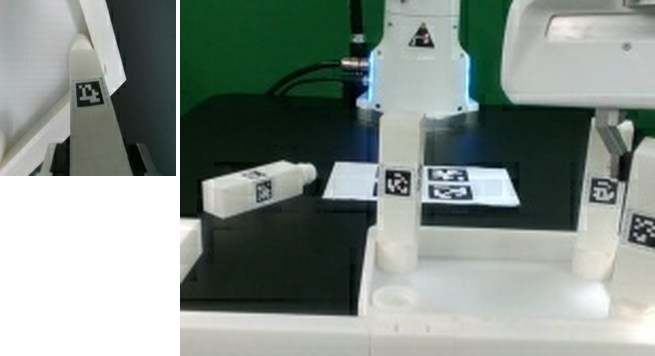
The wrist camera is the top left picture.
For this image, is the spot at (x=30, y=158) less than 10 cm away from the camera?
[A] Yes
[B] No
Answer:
B
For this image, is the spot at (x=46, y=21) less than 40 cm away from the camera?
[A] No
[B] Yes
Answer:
B
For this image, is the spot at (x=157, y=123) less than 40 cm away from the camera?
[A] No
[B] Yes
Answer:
B
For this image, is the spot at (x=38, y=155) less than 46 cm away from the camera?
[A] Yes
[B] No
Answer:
A
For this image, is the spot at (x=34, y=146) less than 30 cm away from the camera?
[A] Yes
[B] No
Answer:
A
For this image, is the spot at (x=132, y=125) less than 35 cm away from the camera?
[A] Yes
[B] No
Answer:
A
